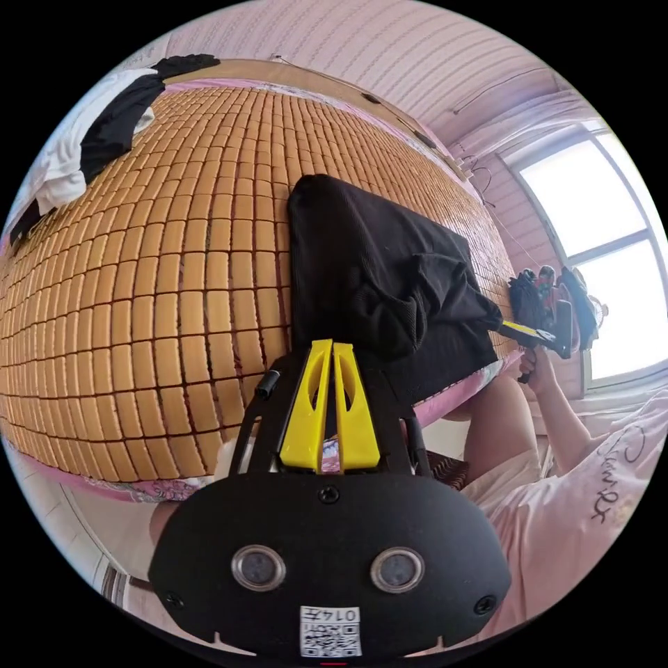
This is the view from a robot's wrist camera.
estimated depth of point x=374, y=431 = 3 inches.
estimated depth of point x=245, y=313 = 7 inches.
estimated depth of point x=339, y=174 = 11 inches.
